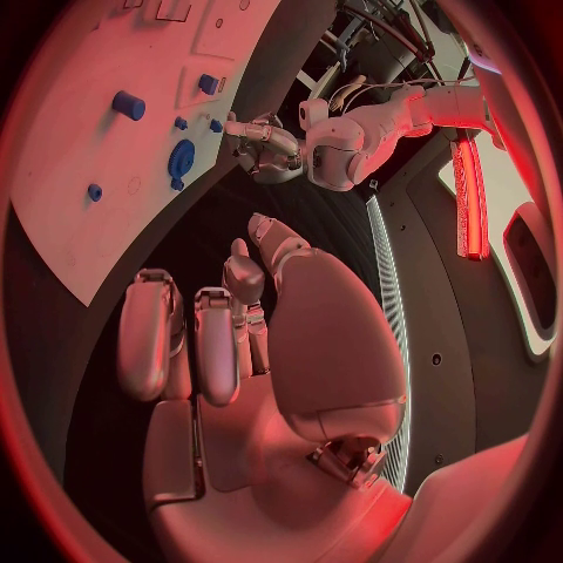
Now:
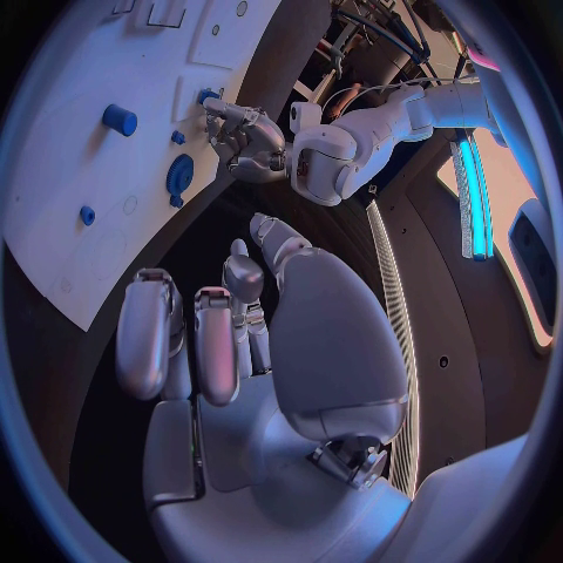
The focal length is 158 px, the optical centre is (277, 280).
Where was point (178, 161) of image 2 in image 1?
[180, 145]
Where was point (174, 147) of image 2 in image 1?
[176, 132]
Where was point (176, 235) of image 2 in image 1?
[176, 217]
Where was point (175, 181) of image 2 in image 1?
[176, 164]
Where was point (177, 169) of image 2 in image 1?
[179, 153]
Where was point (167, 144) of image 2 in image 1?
[170, 129]
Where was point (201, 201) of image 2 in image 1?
[201, 186]
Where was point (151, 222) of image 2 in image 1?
[153, 203]
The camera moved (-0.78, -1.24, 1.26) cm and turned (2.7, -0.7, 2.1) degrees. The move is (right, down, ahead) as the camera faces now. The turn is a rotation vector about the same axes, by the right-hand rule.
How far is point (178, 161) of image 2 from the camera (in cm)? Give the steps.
Same point in image 1: (180, 145)
Lens distortion: too large to triangulate
Depth by eye ≈ 19.9 cm
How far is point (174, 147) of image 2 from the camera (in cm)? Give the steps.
Same point in image 1: (176, 132)
Lens distortion: too large to triangulate
Depth by eye ≈ 17.6 cm
